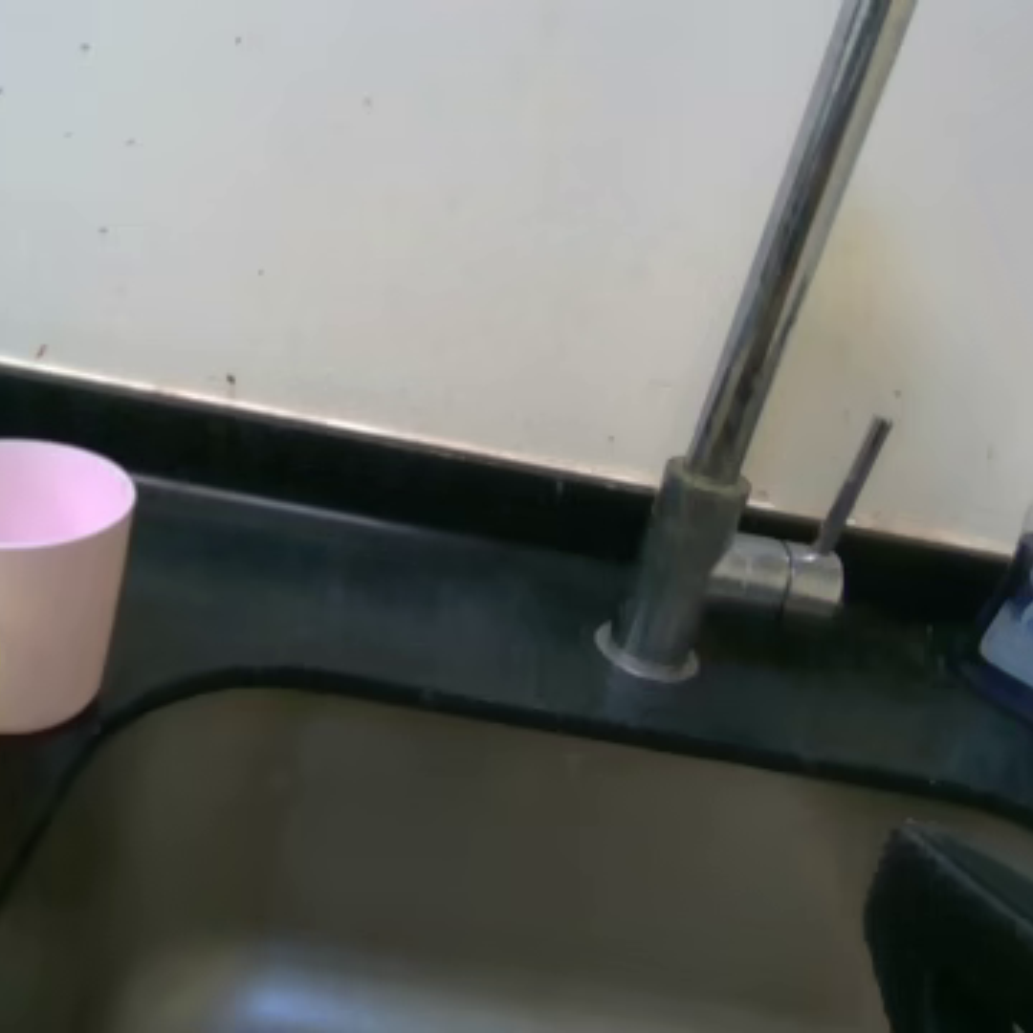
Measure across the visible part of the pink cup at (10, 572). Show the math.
Actual size ~ 10.1 cm
Endpoints: (10, 440), (10, 730)
Apparent size = 730 - 440 = 290 px
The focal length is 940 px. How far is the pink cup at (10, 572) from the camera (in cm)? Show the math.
Distance = focal length * actual size / apparent size = 940 * 10.1 / 290 = 32.7 cm
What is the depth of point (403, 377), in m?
0.502
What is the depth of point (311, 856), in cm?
41.9
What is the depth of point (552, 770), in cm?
40.0
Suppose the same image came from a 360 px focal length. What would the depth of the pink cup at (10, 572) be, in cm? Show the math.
Distance = focal length * actual size / apparent size = 360 * 10.1 / 290 = 12.5 cm
